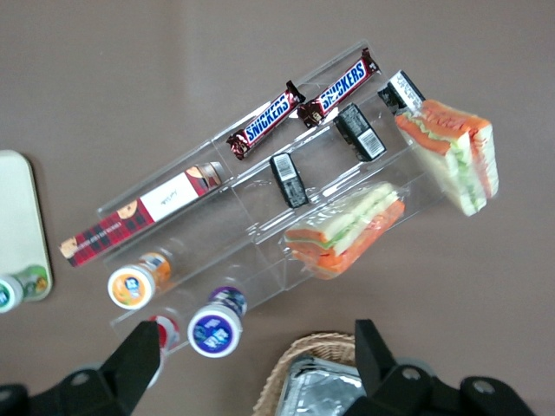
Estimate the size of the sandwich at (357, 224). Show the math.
True span ≈ 14.1 cm
Edge pixels: (300, 259), (400, 199)
Span in pixels = √((400 − 300)² + (259 − 199)²) = 117 px
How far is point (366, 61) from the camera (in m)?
0.495
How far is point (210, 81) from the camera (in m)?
0.552
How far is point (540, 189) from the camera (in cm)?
55.4
